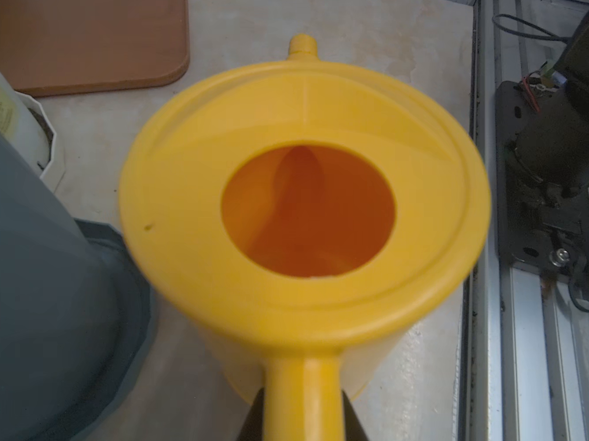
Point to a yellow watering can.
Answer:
(303, 205)

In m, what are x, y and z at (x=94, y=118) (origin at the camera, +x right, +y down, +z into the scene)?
(-0.177, -0.084, 0.262)

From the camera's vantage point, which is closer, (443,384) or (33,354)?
(33,354)

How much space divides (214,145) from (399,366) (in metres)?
0.175

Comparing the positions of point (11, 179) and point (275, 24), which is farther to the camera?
point (275, 24)

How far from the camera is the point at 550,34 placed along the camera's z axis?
14.70 inches

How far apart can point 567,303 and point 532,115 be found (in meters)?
0.172

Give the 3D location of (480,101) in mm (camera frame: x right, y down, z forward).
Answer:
(194, -116, 313)

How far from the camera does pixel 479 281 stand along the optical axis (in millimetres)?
224

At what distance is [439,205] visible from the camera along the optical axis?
76 millimetres

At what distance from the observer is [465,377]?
0.193 meters

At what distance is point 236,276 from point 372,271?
3.0 cm

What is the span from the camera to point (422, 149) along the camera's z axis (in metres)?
0.085

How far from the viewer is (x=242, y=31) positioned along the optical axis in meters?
0.343

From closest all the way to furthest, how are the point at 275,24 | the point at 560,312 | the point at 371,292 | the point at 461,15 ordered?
the point at 371,292 < the point at 560,312 < the point at 275,24 < the point at 461,15

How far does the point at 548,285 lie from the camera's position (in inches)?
8.76

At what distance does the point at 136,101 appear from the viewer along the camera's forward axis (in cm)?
27.7
